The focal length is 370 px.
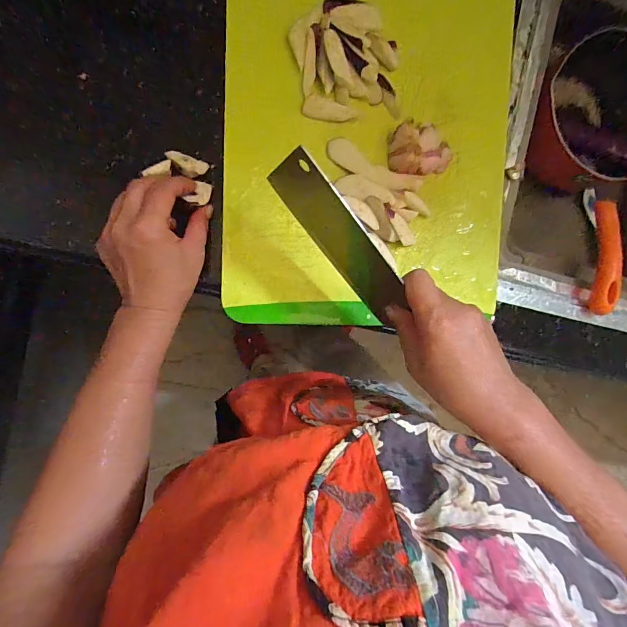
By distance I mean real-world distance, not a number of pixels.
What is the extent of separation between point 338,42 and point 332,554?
40.0 centimetres

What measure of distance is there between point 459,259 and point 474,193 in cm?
7.1

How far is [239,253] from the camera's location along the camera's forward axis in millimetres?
357

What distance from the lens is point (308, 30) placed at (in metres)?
0.338

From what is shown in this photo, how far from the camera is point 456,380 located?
25.4 centimetres

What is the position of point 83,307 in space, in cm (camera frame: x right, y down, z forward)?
(-28.4, -0.8, 45.5)

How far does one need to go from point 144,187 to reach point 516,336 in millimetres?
426

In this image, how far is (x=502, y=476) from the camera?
0.750 ft

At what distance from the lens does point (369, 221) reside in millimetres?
353

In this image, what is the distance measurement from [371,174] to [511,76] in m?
0.205

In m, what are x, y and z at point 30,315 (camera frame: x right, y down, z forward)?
(-0.306, 0.002, 0.398)

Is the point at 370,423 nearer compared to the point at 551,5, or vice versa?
the point at 370,423

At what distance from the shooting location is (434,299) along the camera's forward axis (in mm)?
259

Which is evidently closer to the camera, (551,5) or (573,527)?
(573,527)

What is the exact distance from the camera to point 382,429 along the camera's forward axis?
24.8cm

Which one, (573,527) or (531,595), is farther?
(573,527)

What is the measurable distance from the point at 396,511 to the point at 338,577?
1.77 inches

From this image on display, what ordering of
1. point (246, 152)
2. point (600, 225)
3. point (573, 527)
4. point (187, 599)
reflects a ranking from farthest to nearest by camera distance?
point (600, 225)
point (246, 152)
point (573, 527)
point (187, 599)

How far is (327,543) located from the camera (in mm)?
191

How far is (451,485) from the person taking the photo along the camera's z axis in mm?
216

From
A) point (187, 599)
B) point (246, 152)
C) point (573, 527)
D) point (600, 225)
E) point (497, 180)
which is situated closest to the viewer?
point (187, 599)

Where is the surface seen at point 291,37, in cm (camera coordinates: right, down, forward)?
(-2.0, -25.8, 34.4)

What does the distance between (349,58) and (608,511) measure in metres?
0.416
